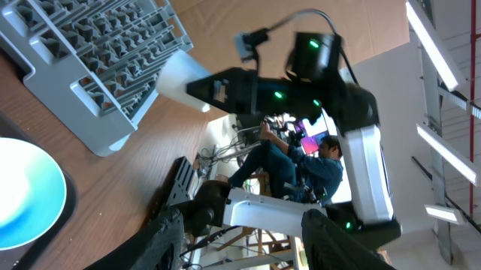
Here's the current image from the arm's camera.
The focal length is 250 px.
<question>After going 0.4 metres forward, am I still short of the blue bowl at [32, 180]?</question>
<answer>no</answer>
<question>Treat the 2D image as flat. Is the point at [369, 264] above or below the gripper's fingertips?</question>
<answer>In the 2D image, the point at [369, 264] is below the gripper's fingertips.</answer>
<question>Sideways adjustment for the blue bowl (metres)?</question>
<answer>Should be 0.269 metres left.</answer>
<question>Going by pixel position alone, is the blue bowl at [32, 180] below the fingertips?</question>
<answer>No.</answer>
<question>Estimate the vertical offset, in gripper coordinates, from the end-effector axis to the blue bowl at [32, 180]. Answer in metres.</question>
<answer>Shift 0.116 metres down.</answer>
